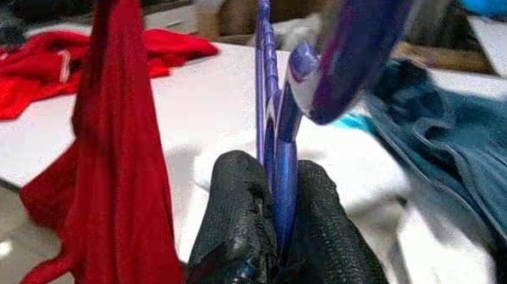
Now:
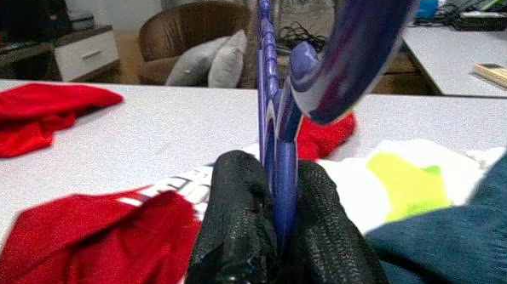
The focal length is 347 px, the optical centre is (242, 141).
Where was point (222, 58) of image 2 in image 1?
[296, 36]
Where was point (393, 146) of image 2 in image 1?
hidden
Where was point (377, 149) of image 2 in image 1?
hidden
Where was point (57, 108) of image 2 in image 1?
[175, 49]
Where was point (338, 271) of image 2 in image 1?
on the gripper
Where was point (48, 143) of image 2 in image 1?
[168, 73]
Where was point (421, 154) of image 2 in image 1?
hidden
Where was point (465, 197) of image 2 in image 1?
hidden
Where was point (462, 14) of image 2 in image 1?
out of view
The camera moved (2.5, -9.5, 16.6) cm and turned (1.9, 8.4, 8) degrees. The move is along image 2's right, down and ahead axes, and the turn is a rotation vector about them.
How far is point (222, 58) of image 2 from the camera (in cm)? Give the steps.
In image 1: (296, 36)
Lens distortion: small
Corrected for the turn = (296, 36) rotated by (-1.9, -8.4, -8) degrees = (231, 46)
Disparity in y = 46 - 58 = -12 px
Pixels from centre = 46 - 141 = -95 px
Depth = (focal length × move down - pixels from centre × move ahead) / disparity = (347 × (-9.5) - (-95) × 16.6) / (-12) = (-3296.5 - (-1577)) / (-12) = -1719.5 / (-12) = 143.3 cm
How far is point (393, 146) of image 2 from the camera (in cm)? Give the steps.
In image 1: hidden, so can't triangulate
Depth ≈ 42.4 cm
